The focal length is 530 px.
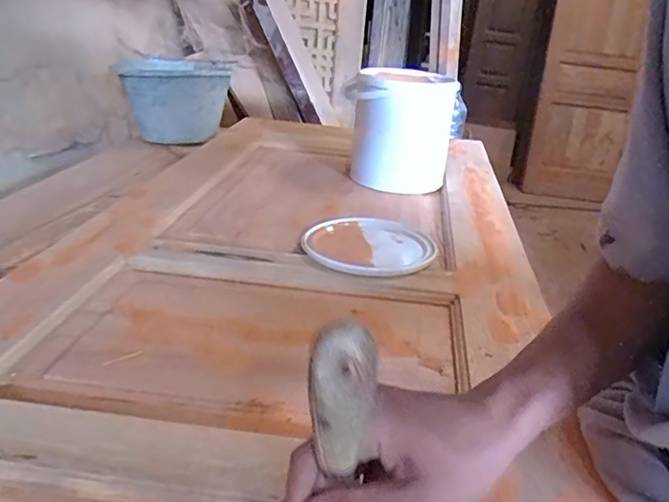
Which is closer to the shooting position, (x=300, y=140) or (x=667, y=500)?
(x=667, y=500)

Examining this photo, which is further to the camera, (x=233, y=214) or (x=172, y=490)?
(x=233, y=214)

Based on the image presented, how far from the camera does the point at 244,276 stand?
25.36 inches

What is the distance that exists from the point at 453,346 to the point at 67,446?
34.3cm

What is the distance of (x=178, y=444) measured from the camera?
0.400 meters

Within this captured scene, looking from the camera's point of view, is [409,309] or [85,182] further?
[85,182]

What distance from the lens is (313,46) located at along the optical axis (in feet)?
6.106

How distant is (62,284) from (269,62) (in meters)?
1.394

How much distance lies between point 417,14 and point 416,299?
7.354 ft

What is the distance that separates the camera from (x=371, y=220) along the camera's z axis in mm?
796

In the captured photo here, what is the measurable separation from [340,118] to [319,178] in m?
0.953

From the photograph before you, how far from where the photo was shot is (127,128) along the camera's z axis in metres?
1.625

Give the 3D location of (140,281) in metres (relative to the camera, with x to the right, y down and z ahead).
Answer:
(-0.223, 0.035, 0.631)

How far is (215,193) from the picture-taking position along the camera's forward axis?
35.24 inches

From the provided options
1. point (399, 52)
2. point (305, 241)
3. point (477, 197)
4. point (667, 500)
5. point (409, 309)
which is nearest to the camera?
point (667, 500)

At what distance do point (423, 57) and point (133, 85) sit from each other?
196.1 cm

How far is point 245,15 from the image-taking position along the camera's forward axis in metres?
1.654

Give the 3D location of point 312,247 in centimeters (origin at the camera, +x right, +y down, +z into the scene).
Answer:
(-2.8, -0.4, 68.5)

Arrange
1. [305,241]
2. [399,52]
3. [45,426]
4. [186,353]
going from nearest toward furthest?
[45,426]
[186,353]
[305,241]
[399,52]

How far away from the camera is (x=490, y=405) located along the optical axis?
29.2 centimetres

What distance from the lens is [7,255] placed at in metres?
0.709

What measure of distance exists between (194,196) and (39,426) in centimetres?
50.3

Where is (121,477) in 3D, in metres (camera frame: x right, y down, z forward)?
(-0.145, 0.155, 0.376)
